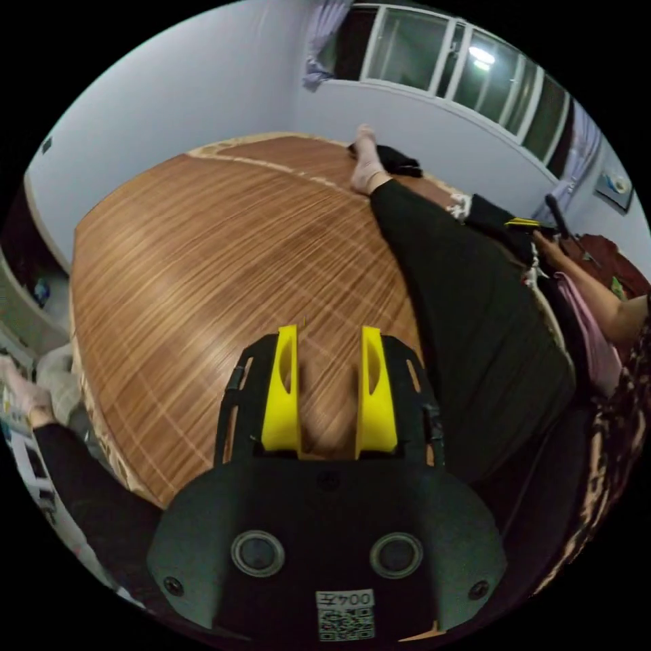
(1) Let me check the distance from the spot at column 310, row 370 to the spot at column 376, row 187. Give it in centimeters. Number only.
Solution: 55.7
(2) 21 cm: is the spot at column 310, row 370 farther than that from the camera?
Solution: yep
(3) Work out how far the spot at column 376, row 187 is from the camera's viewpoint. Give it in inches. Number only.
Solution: 18.5
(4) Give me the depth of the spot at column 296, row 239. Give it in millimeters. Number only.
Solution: 382
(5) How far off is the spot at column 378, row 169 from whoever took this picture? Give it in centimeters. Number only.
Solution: 47.7
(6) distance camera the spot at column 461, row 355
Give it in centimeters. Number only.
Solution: 23.5
